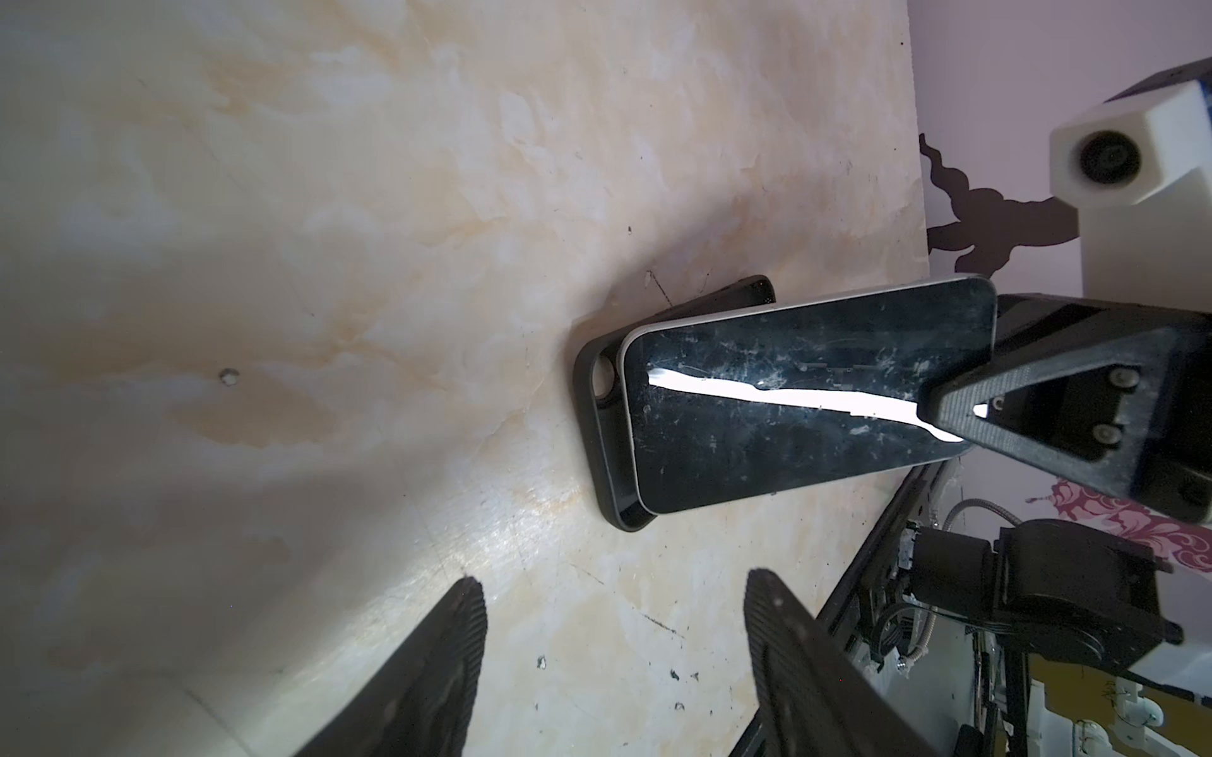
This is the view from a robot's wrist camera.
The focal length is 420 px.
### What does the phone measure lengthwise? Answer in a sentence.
The longest visible dimension of the phone is 14.1cm.

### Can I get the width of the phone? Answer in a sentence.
The real-world width of the phone is close to 6.8cm.

